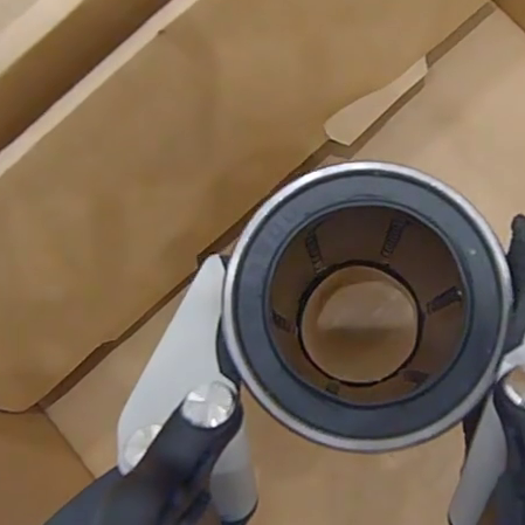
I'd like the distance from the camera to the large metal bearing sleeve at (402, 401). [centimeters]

Approximately 10.1 cm.

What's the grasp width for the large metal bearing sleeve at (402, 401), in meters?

I'd estimate 0.052 m.

